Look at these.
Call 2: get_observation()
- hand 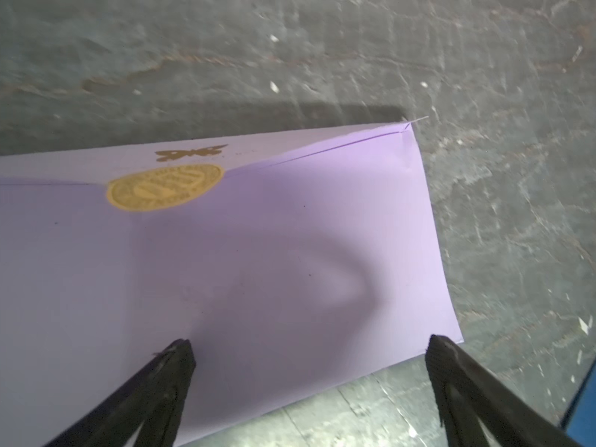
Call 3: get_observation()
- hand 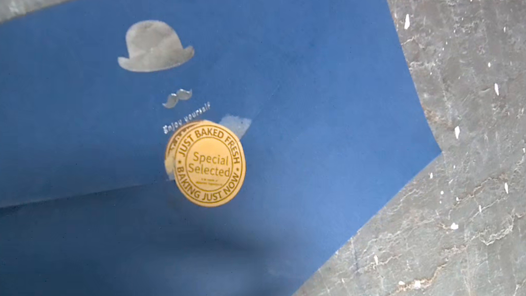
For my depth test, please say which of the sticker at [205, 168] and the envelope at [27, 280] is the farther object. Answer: the sticker
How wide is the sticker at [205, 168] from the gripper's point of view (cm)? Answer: 2.4 centimeters
